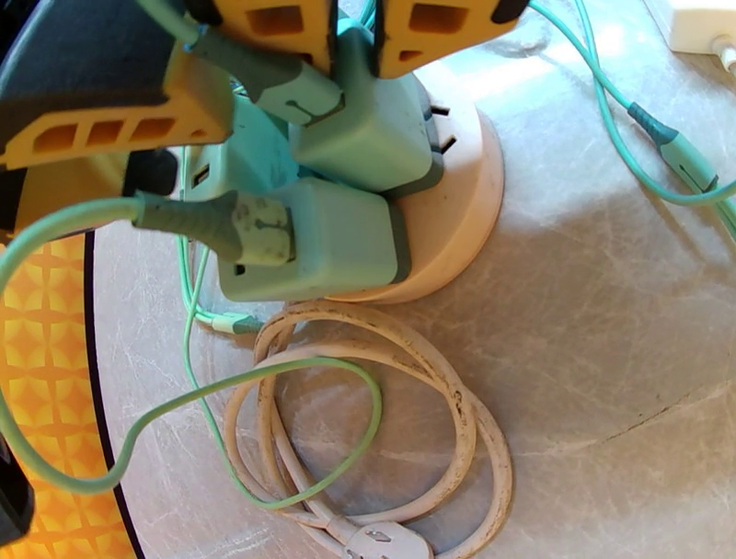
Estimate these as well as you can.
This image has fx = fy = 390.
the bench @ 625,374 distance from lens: 4 inches
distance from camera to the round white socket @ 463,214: 4 inches
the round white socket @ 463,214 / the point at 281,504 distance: 6 inches
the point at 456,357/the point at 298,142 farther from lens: The point at 456,357
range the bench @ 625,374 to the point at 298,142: 5 inches
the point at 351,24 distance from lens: 3 inches
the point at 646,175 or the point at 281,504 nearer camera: The point at 646,175
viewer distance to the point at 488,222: 5 inches
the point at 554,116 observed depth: 5 inches
